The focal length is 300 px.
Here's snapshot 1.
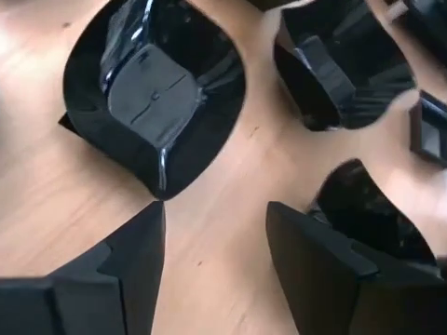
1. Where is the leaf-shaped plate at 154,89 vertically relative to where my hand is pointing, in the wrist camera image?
Up 3.8 centimetres.
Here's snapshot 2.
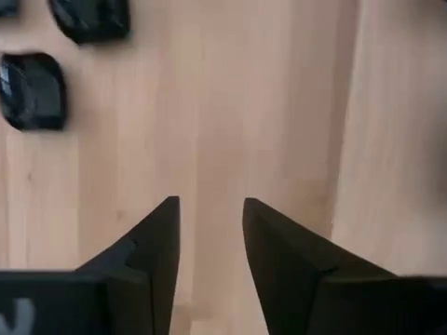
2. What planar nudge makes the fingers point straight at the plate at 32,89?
Left 17.8 centimetres / up 1.9 centimetres.
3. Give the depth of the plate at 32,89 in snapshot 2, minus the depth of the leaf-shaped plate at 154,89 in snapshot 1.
16.7 centimetres.
